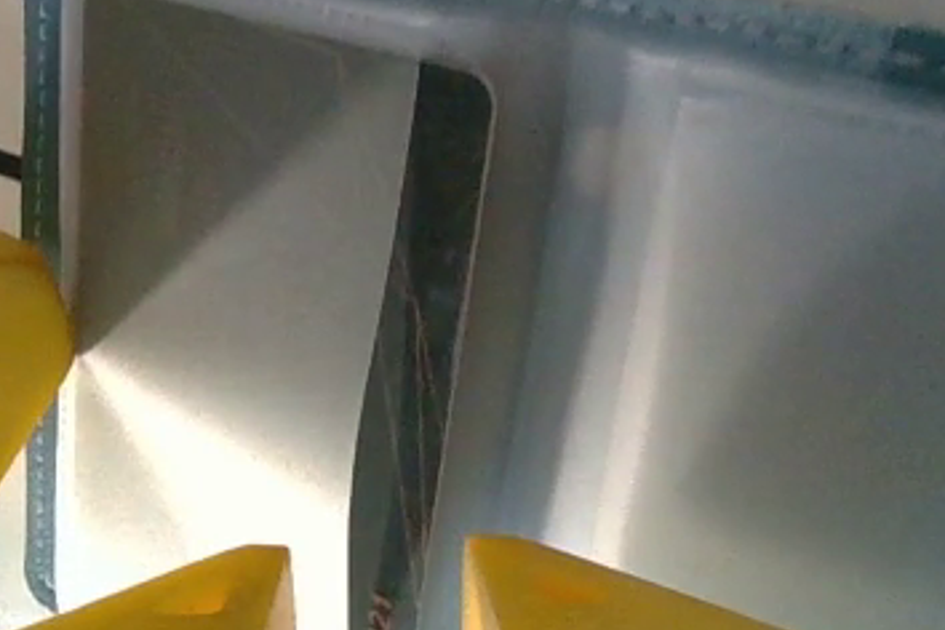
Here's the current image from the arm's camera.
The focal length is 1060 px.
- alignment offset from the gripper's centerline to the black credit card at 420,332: right 0.5 centimetres; up 1.6 centimetres
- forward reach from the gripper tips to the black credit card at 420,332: 1.8 centimetres
